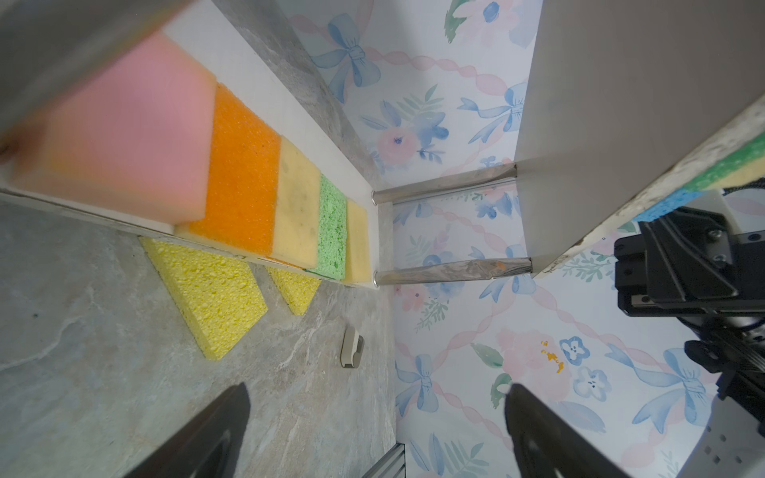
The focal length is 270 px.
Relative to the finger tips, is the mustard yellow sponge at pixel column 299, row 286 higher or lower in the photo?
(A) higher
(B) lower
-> A
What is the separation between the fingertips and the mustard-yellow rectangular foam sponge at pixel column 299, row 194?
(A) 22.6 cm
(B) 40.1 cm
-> A
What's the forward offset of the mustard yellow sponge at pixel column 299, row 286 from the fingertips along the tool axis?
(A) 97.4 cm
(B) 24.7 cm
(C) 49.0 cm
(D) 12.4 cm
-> B
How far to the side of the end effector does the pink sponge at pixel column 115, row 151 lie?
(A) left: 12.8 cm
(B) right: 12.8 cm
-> A
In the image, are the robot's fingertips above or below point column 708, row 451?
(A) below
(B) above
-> B
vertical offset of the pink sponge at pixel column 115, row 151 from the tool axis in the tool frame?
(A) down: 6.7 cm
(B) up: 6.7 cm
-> B
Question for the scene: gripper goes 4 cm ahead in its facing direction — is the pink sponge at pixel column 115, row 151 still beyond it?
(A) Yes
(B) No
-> A
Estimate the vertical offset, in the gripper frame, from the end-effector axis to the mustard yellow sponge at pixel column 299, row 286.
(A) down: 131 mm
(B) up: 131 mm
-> A
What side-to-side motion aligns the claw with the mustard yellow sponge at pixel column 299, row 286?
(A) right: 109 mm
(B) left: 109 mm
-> B
